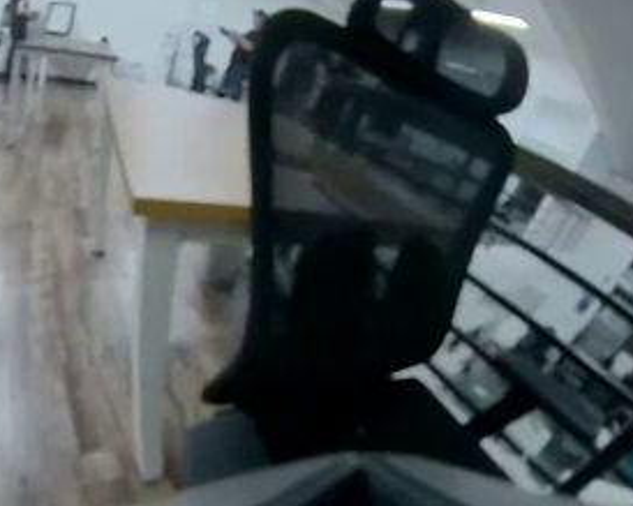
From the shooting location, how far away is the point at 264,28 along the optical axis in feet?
1.174

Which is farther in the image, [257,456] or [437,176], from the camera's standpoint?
[437,176]

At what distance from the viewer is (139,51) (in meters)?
4.595

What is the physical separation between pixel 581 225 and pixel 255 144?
563.7 cm

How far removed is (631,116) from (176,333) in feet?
16.025

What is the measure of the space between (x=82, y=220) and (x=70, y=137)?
1596 millimetres

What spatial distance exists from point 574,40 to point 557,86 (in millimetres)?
2206

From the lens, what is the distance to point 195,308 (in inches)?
55.26

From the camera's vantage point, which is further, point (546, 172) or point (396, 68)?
point (546, 172)

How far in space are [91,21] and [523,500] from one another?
6.153m

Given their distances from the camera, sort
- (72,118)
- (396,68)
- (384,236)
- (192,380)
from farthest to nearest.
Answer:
(72,118) → (192,380) → (384,236) → (396,68)

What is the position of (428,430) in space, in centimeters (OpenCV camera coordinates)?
(21.3, 34.5, 59.5)

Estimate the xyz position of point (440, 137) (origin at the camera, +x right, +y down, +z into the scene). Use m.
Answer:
(0.192, -0.186, 0.518)

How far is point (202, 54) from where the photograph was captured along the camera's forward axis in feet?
10.865

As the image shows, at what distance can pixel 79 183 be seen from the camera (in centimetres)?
204.7

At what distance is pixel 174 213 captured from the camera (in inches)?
16.51

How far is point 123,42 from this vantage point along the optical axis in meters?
4.435

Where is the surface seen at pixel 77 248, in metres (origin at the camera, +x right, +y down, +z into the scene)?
(-1.117, -0.038, 1.486)

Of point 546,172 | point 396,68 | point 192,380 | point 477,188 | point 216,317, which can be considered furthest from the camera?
point 216,317

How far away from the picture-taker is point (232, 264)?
1.612 meters

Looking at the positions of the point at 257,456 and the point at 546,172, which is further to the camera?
the point at 546,172

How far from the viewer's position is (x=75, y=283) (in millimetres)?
1285

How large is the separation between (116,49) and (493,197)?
18.973 feet
